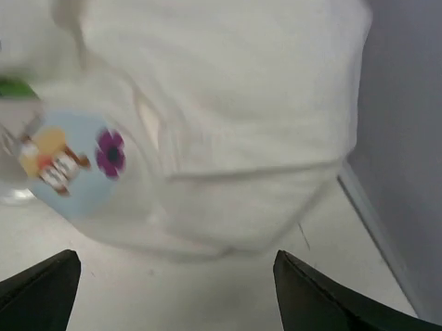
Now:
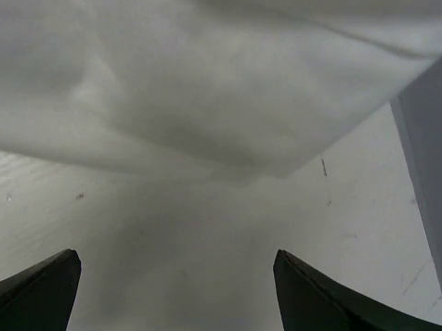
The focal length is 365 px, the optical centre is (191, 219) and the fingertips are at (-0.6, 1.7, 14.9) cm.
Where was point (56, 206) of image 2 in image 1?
[136, 280]
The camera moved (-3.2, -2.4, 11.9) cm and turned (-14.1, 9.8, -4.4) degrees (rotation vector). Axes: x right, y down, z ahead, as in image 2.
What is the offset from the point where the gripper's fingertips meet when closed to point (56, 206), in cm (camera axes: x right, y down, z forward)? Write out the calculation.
Match in image 1: (136, 280)
Lens distortion: small
With the camera's turn undone = (136, 280) rotated by (14.1, -9.8, 4.4) degrees = (69, 183)
Shift in y = 183 − 206 = -23 px
Pixels from centre = 183 − 219 = -36 px
Depth = (focal length × move down − pixels from centre × move ahead) / shift = (365 × (-2.4) − (-36) × 11.9) / (-23) = (-876 − (-428.4)) / (-23) = -447.6 / (-23) = 19.5 cm
Right of the camera = (x − centre x) × depth / focal length = (56 − 191) × 19.5 / 365 = -7.2 cm
Down from the camera = (y − centre y) × depth / focal length = (206 − 219) × 19.5 / 365 = -0.7 cm
Offset = (right, down, depth) − fingertips = (-7.2, -0.7, 19.5) − (-0.6, 1.7, 14.9) = (-6.6, -2.4, 4.6) cm
Between the fingers? no
